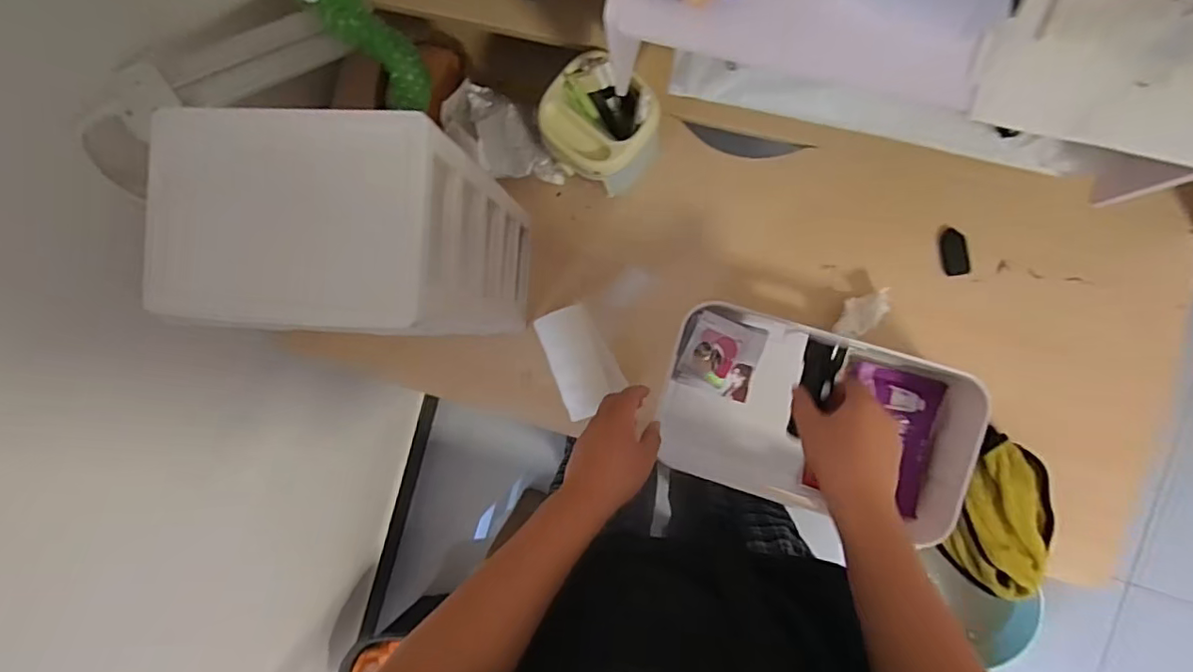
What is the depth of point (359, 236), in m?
0.451
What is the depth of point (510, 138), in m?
0.578
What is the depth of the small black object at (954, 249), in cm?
61.8
